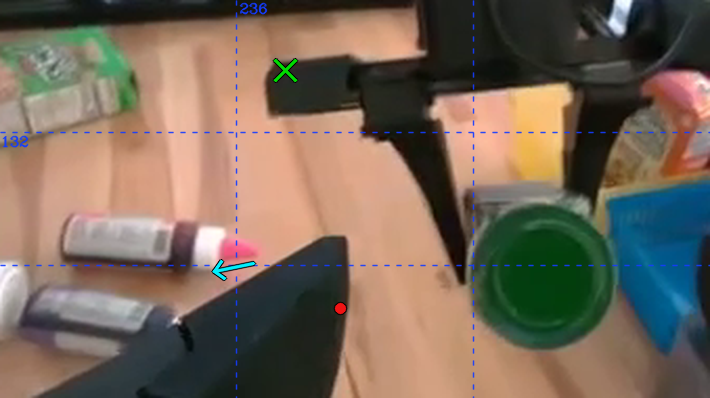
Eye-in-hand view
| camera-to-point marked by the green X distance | 10.4 in |
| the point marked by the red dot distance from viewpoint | 4.1 in |
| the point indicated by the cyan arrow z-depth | 19.2 in |
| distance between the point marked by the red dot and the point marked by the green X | 6.9 in |
